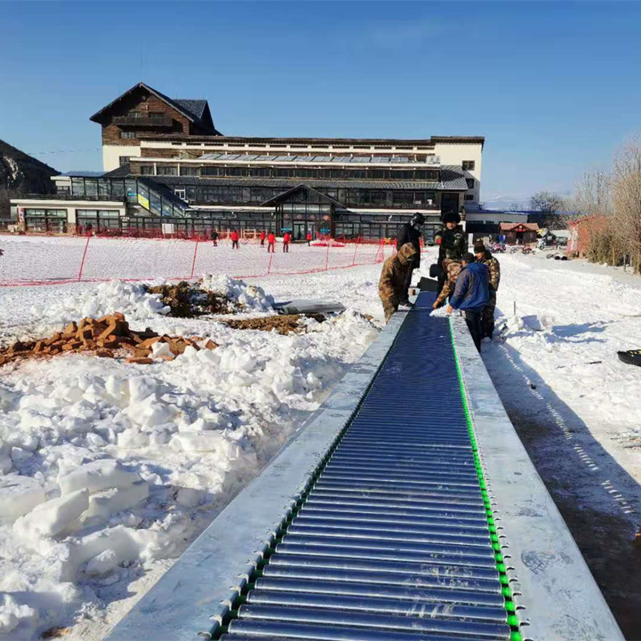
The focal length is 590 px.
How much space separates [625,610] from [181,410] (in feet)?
12.5

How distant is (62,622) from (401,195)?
61.2 metres

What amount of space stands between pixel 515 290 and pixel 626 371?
11.1 m

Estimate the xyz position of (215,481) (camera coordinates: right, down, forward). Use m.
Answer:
(-0.78, 1.20, 4.38)

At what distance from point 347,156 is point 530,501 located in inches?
2779

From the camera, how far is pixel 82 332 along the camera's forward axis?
8.73 metres

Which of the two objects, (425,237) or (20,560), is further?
(425,237)

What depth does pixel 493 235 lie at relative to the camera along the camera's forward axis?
229ft

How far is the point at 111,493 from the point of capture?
373cm

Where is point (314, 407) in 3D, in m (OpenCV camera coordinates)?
(-0.07, 0.95, 6.44)

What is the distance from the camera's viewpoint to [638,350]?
8.62 meters

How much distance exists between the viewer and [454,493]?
322 centimetres

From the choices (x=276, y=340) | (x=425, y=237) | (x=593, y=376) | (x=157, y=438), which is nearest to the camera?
(x=157, y=438)

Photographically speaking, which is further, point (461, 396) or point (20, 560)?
point (461, 396)

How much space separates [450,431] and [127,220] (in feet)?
186

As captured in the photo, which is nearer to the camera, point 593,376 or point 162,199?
point 593,376

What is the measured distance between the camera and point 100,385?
580cm

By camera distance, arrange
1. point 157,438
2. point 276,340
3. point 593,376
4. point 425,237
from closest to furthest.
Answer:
1. point 157,438
2. point 593,376
3. point 276,340
4. point 425,237

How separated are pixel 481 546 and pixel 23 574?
227cm

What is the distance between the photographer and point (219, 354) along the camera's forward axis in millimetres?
7363

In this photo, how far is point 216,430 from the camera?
5.19 m

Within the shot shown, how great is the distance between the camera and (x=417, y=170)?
211ft

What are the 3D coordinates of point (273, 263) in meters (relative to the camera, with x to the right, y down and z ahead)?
(-2.40, -2.93, 30.16)
